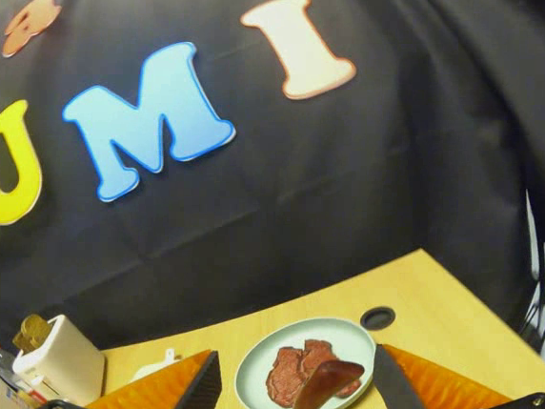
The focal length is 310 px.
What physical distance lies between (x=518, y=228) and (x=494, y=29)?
0.503 meters

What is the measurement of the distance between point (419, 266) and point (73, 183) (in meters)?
0.759

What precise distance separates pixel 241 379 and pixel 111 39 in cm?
82.4

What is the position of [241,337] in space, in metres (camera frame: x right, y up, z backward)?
(-0.059, -0.268, -0.495)

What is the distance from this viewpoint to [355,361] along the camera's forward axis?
0.329 meters

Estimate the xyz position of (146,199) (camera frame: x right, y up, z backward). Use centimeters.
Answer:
(-27.3, 1.5, -62.2)

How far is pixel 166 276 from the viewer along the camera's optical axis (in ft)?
2.136

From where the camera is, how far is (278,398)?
30.8 centimetres

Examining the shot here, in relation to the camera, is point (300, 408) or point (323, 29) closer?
point (300, 408)

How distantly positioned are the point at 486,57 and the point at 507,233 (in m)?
0.440

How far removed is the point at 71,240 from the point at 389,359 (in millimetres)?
748

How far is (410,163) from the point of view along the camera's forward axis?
0.581m

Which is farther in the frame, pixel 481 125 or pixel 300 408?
pixel 481 125

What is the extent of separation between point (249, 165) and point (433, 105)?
16.21 inches

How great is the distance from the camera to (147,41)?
556 mm

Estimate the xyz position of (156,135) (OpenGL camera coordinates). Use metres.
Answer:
(-0.246, 0.167, -0.601)

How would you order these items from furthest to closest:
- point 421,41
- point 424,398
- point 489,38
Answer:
point 421,41 > point 489,38 > point 424,398

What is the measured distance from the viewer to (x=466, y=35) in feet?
1.454

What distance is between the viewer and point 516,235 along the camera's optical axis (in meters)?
0.535

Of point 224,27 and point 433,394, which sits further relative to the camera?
point 224,27

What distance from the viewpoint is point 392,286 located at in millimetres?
468

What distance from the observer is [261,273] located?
2.136 feet

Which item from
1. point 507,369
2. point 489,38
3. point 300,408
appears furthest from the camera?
point 489,38
